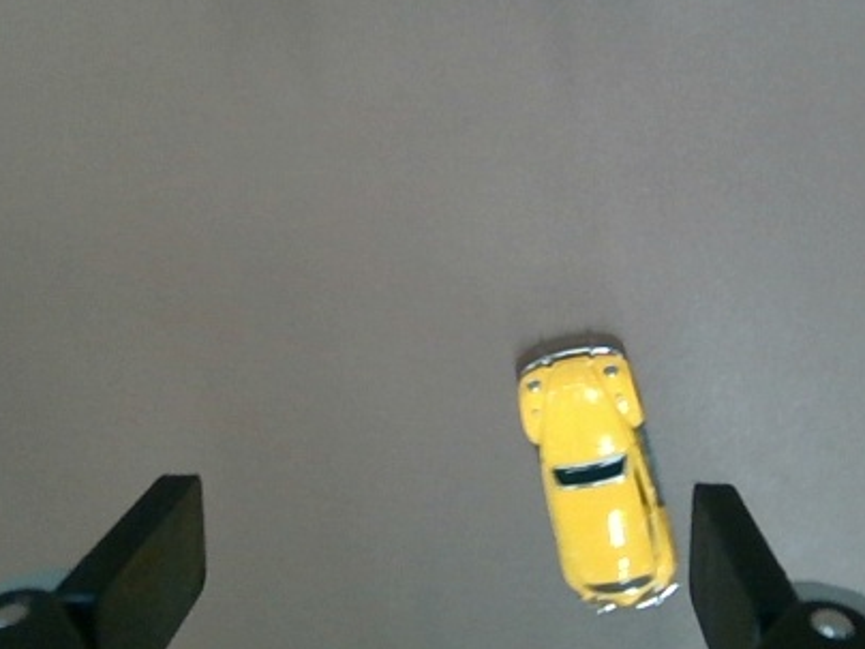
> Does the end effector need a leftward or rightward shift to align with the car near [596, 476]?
right
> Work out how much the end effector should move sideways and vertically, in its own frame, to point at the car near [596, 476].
right: 0.046m; down: 0.051m
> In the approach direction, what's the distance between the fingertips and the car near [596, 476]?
around 0.148m
